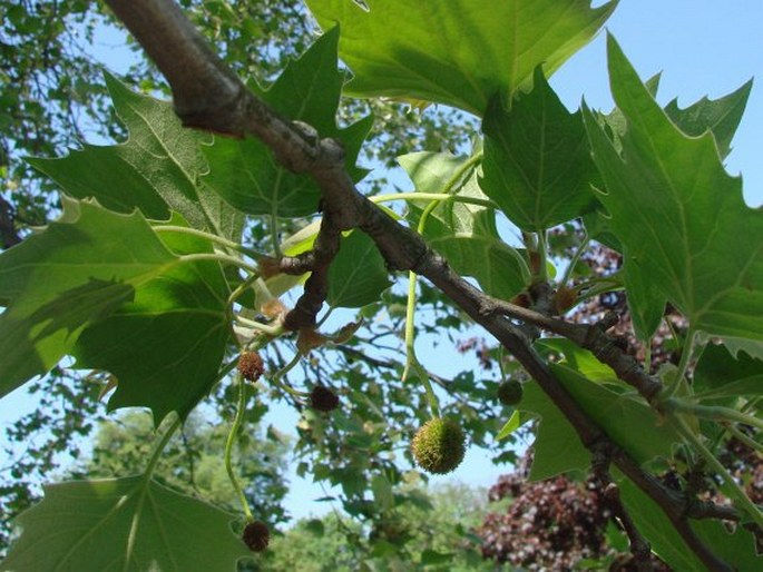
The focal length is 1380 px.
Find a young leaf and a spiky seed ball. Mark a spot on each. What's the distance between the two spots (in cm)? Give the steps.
Young leaf: pixel (146, 167), depth ≈ 60.3 cm
Spiky seed ball: pixel (439, 445), depth ≈ 62.7 cm
Offset in the image plane ≈ 18.0 cm
Depth offset = 62.7 - 60.3 = 2.4 cm
Distance = √(offset in the image plane² + depth offset²) = √(18.0² + 2.4²) = 18.2 cm
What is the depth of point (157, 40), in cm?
43.6
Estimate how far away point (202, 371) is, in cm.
59.4
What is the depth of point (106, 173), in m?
0.59
